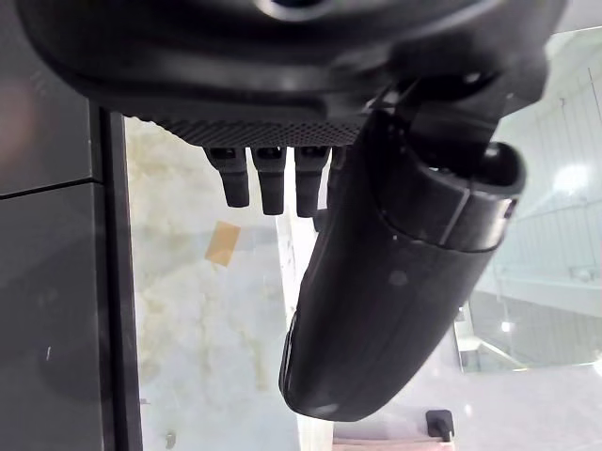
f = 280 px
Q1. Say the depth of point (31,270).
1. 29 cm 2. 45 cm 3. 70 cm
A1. 1.

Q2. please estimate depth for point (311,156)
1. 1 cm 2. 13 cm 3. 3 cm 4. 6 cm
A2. 2.

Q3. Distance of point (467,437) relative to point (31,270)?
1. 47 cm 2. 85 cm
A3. 2.

